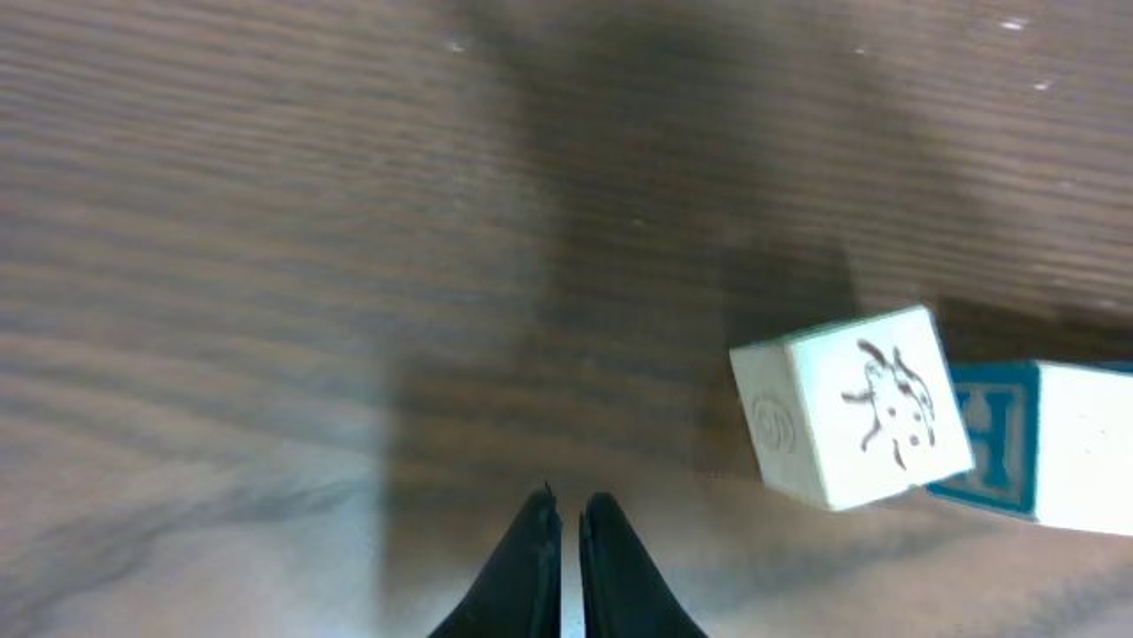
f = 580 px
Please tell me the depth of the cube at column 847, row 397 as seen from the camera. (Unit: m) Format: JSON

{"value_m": 0.102}

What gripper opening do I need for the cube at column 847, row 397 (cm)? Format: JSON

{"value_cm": 3.9}

